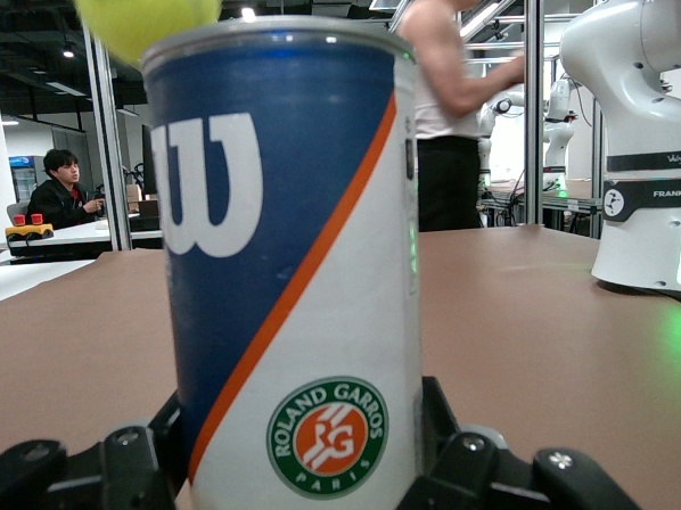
**Question:** To point the jaws dead-on at the ball, how much should they move horizontally and vertically in the tool frame?
A) left by 0.089m; down by 0.168m B) right by 0.089m; up by 0.168m C) left by 0.089m; up by 0.168m D) right by 0.089m; down by 0.168m
**Answer:** C

**Question:** Report the horizontal and vertical correction that brings the gripper in line with the can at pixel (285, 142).
A) left by 0.001m; down by 0.089m B) left by 0.001m; up by 0.089m
**Answer:** B

**Question:** Find the distance between the can and the camera.
A) 0.045m B) 0.090m
**Answer:** B

